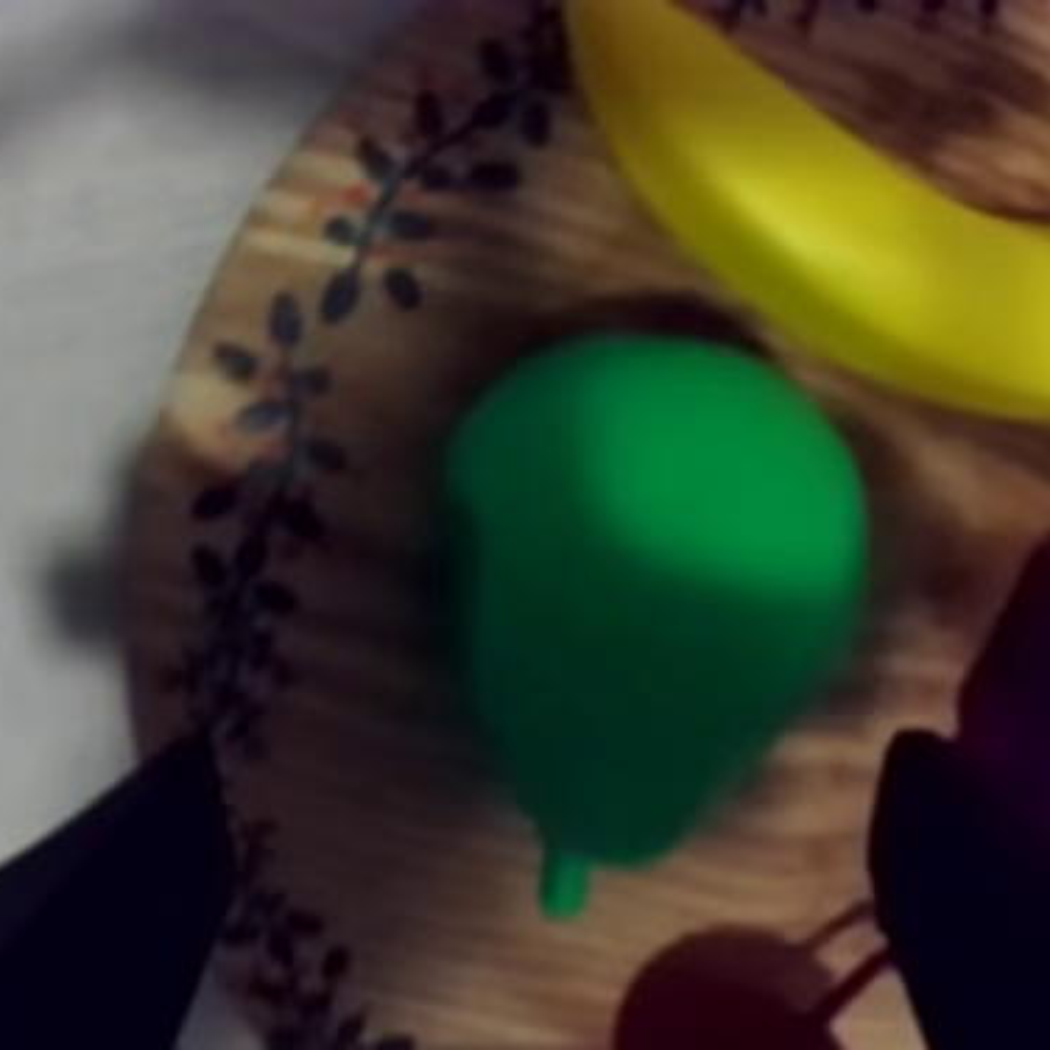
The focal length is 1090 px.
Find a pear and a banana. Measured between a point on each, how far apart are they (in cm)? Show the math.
Pear: at (654, 571), depth ≈ 13.8 cm
Banana: at (939, 241), depth ≈ 14.5 cm
Difference in the image plane ≈ 6.2 cm
Depth difference = 14.5 - 13.8 = 0.7 cm
Straight-line distance = sqrt(difference in the image plane^2 + depth difference^2) = sqrt(6.2^2 + 0.7^2) = 6.2 cm
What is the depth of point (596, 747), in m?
0.146
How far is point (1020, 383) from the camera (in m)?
0.154
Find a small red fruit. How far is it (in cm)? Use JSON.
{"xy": [727, 992], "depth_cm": 20.2}
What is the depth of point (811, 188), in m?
0.141
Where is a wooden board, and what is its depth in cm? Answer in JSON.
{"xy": [322, 668], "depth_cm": 17.5}
